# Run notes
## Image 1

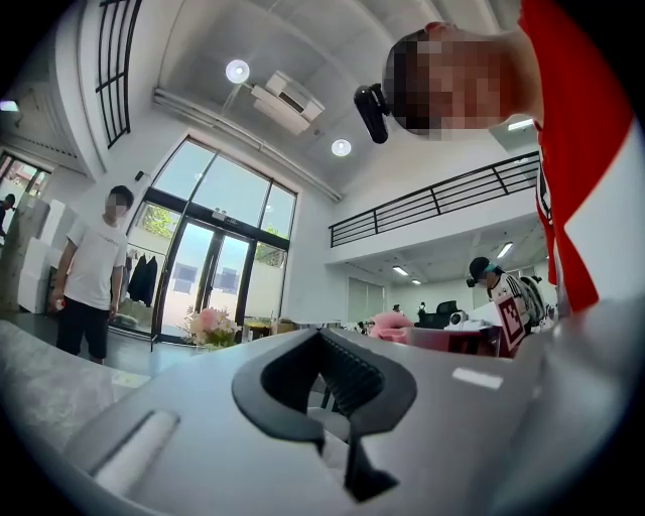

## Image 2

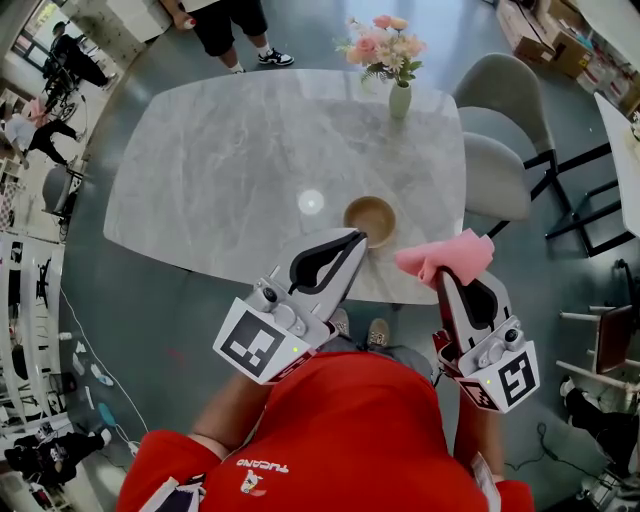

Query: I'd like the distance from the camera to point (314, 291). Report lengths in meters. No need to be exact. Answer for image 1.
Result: Looks like 3.9m.
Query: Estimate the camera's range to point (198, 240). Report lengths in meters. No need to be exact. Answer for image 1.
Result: Around 2.5m.
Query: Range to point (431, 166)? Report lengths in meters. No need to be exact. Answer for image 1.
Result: Roughly 2.8m.
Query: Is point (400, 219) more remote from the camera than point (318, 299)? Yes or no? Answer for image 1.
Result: no
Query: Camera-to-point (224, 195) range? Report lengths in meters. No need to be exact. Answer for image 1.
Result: Around 3.0m.
